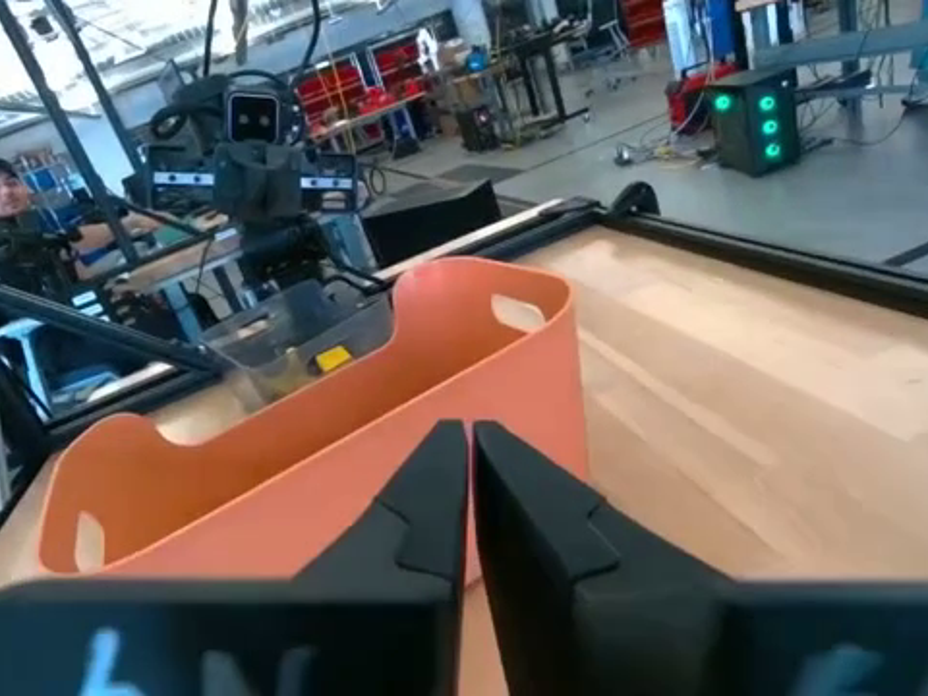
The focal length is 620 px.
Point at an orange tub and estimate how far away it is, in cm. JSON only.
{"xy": [318, 463], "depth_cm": 23.9}
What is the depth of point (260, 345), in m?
0.662
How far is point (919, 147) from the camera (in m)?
2.916
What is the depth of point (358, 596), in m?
0.034
